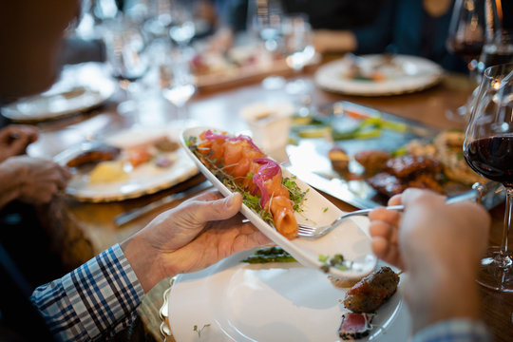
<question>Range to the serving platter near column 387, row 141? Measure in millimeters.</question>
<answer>759 millimeters from the camera.</answer>
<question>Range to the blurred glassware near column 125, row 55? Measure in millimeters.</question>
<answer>907 millimeters from the camera.</answer>
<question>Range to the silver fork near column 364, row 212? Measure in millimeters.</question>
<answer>452 millimeters from the camera.</answer>
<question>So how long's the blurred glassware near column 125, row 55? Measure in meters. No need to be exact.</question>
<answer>I'd guess 0.19 meters.</answer>
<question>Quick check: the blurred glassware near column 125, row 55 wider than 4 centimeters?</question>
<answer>Yes.</answer>
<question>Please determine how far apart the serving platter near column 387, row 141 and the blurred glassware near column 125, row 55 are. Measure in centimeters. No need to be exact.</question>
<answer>52 centimeters</answer>
